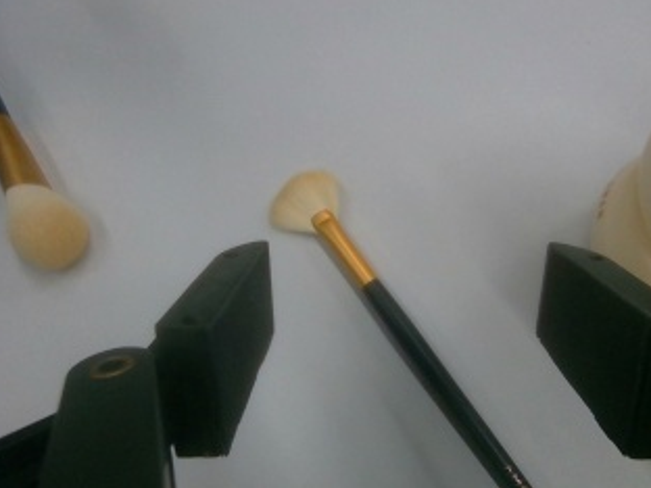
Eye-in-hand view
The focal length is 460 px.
**Question:** How far is the thin brush at (382, 295) from me, looking through this camera?
**Answer:** ~0.162 m

**Question:** Please tell me the depth of the spot at (624, 69) as seen from the camera.
**Answer:** ~0.229 m

**Question:** How far is the thin brush at (382, 295) to the spot at (629, 96)?
**Answer:** ~0.173 m

**Question:** What is the distance between the camera and the spot at (90, 203)?
**Answer:** ~0.188 m

**Question:** Estimate the camera's range to the spot at (414, 134).
**Answer:** ~0.206 m

**Question:** Could you estimate how far the spot at (180, 305) is from the camera?
**Answer:** ~0.074 m

**Question:** In this picture, how far from the camera is the spot at (599, 94)?
**Answer:** ~0.219 m

**Question:** Less than 0.32 m from the camera: is that where the spot at (505, 301) is?
**Answer:** yes

